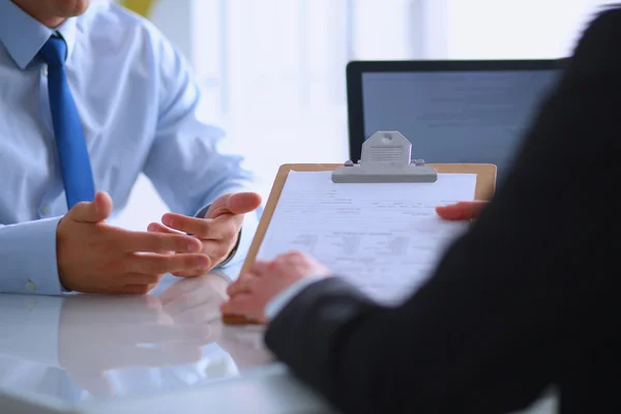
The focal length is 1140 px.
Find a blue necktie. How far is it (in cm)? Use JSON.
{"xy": [67, 126], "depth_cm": 160.1}
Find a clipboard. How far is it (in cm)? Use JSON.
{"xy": [392, 175], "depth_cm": 129.5}
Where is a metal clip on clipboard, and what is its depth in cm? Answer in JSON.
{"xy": [385, 163], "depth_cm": 130.9}
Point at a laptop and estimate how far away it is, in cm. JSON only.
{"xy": [448, 105], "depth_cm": 160.2}
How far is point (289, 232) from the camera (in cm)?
121.1
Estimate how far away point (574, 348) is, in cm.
87.9
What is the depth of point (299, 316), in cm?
96.4
